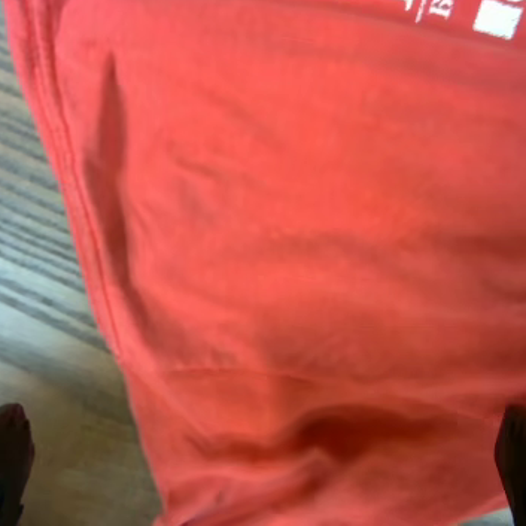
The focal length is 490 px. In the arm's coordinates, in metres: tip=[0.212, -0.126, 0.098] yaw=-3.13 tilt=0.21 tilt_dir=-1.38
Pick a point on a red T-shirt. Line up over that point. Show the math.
Red T-shirt: at (404, 181)
Going straight down, the gripper lands at: (275, 272)
Gap right in the image ≈ 0.049 m
Gap up in the image ≈ 0.039 m
Image right, in the arm's axes = (cos(yaw), sin(yaw)) = (cos(-3.13), sin(-3.13)) = (-1.000, -0.012)
Image up, in the arm's axes = (-sin(yaw), cos(yaw)) = (0.012, -1.000)
Move = gap right · image right + gap up · image up = 0.049 · (-1.000, -0.012) + 0.039 · (0.012, -1.000) = (-0.049, -0.040) m
Target = tip + move = (0.212, -0.126) + (-0.049, -0.040) = (0.163, -0.166) m
Distance to move = √((-0.049)² + (-0.040)²) = 0.063 m
Lined up to begin with (within 0.02 m)? 0.063 ≥ 0.02, so no
